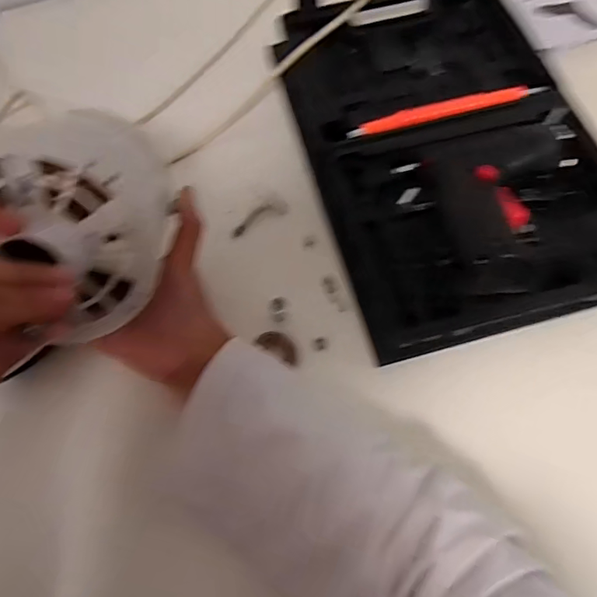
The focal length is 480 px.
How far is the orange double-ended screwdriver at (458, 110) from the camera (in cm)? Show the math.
Edge pixels: (347, 135), (545, 88)
Actual size across the line of sight: about 17.2 cm
Apparent size = sqrt((545 - 347)^2 + (135 - 88)^2) = 204 px
Depth = focal length * actual size / apparent size = 480 * 17.2 / 204 = 40.5 cm
